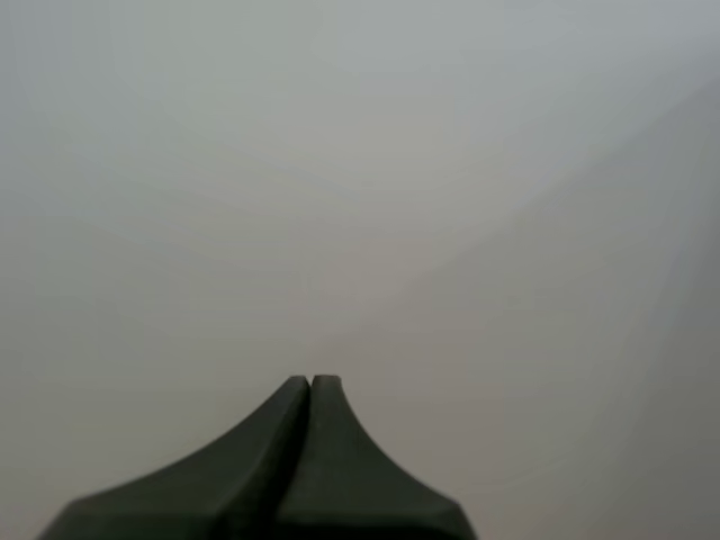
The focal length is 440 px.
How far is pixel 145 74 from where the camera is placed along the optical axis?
1.255ft

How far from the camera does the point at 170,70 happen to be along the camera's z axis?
38.2 centimetres

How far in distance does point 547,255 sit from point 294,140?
258mm

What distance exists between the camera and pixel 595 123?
1.288ft

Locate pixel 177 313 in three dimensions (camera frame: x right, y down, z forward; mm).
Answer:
(-174, 36, 408)

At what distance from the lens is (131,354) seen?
0.412m

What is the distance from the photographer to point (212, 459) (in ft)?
0.221

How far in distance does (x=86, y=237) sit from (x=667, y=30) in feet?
1.828

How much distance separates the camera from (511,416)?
16.81 inches

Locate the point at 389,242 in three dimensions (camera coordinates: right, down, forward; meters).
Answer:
(0.025, -0.030, 0.404)

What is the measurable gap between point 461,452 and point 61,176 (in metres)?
0.458

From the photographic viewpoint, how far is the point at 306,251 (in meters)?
0.404

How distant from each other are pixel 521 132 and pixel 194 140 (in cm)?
29.5

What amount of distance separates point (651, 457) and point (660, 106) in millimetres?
340

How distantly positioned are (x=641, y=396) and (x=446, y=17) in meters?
0.406

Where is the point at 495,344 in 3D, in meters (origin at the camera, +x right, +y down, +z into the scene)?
(0.129, 0.068, 0.423)

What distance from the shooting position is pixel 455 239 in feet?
1.331

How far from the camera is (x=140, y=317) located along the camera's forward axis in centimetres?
40.8
